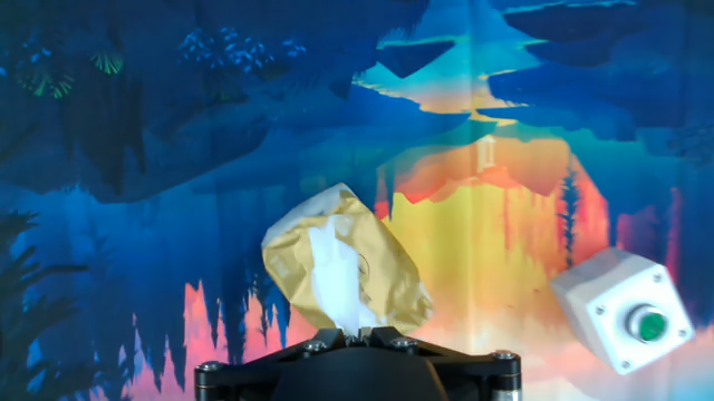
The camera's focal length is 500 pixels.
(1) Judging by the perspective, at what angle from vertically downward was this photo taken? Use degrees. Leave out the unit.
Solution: 8
